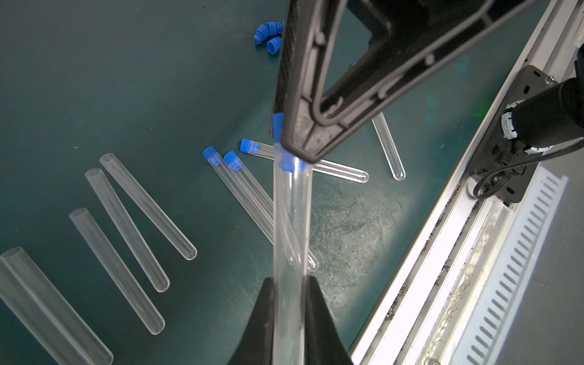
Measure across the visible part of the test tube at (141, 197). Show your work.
Real size ≈ 15.4 cm
Opposite edges: (103, 154), (194, 258)
Size in pixels = √((194 - 103)² + (258 - 154)²) = 138 px
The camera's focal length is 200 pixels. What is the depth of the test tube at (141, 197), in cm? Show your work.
Depth = focal length · real size / size in pixels = 200 · 15.4 / 138 = 22.3 cm
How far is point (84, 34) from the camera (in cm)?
26.5
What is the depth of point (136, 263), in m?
0.214
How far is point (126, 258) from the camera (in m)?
0.215
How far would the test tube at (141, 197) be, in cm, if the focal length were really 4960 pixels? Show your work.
Depth = focal length · real size / size in pixels = 4960 · 15.4 / 138 = 553.5 cm
